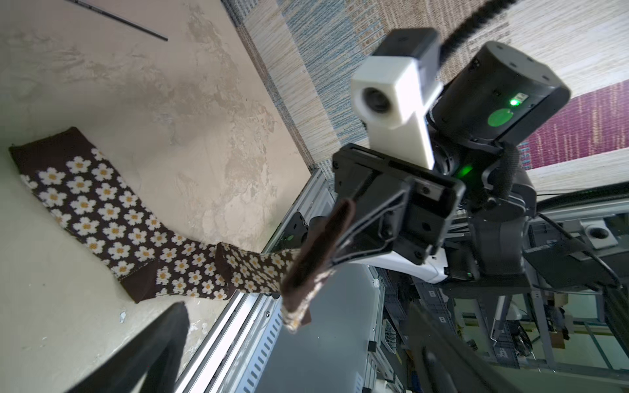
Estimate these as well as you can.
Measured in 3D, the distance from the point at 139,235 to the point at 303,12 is fifty-six centimetres.
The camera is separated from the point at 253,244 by forty-three centimetres.
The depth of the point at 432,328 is eight centimetres.
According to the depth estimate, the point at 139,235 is twenty-nine centimetres from the camera.
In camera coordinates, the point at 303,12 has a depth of fifty-three centimetres.
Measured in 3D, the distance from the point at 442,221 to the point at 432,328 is ten centimetres.
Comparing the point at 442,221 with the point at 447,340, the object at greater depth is the point at 442,221.
